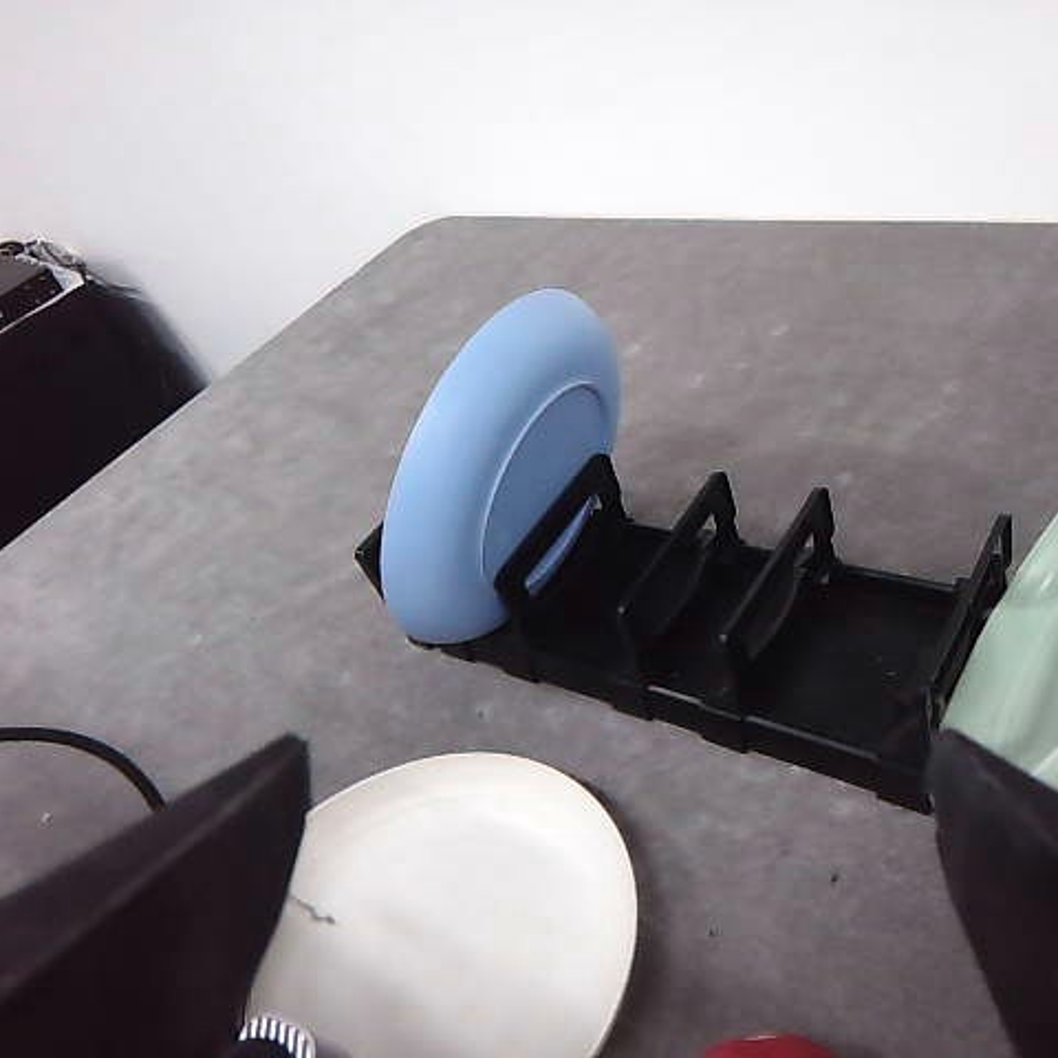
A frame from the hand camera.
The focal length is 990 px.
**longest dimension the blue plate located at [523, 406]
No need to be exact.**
183 millimetres

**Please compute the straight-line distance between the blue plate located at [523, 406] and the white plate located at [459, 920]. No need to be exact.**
237 millimetres

